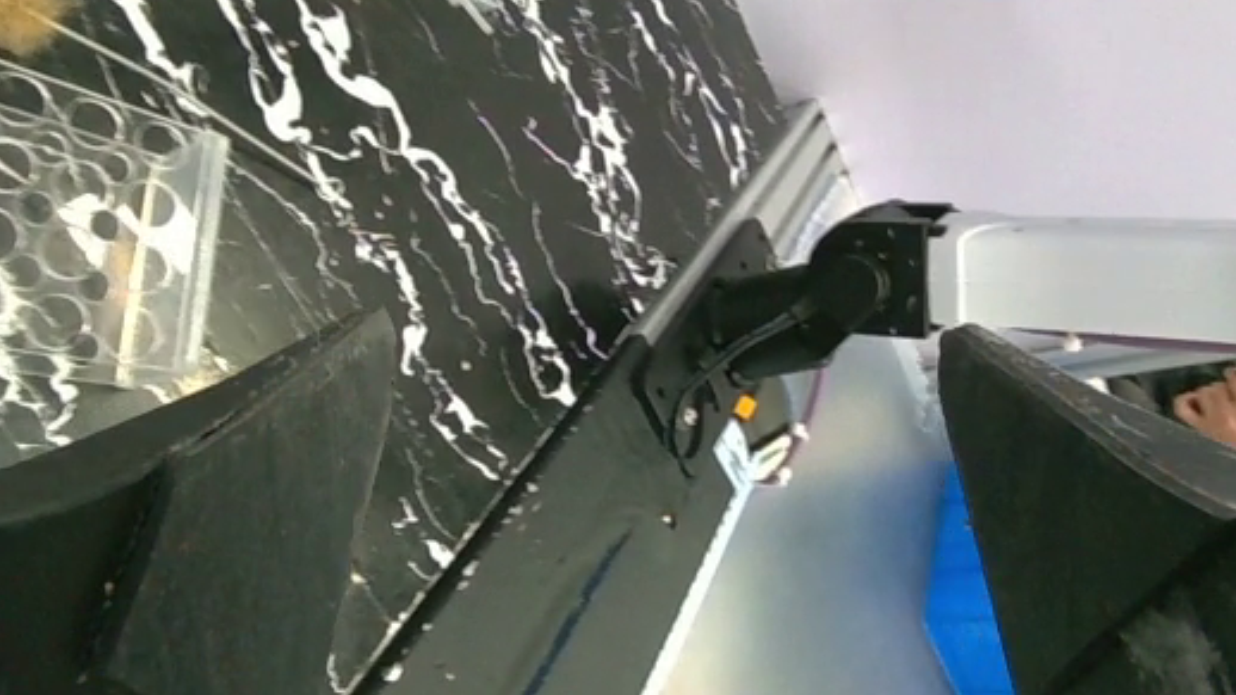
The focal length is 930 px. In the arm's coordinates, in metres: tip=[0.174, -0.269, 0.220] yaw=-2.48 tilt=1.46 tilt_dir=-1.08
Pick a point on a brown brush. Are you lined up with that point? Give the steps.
Brown brush: pixel (13, 8)
Going straight down, the gripper lands at: (43, 492)
Error right in the picture ~ -0.057 m
Error up in the picture ~ 0.122 m
Picture right, in the arm's axes = (cos(yaw), sin(yaw)) = (cos(-2.48), sin(-2.48)) = (-0.789, -0.614)
Picture up, in the arm's axes = (-sin(yaw), cos(yaw)) = (0.614, -0.789)
Move = error right * picture right + error up * picture up = -0.057 * (-0.789, -0.614) + 0.122 * (0.614, -0.789) = (0.120, -0.061) m
New position = tip + move = (0.174, -0.269) + (0.120, -0.061) = (0.294, -0.330) m
Length of the move = sqrt(0.120**2 + (-0.061)**2) = 0.135 m
Lined up (within 0.02 m)? 0.135 >= 0.02, so no
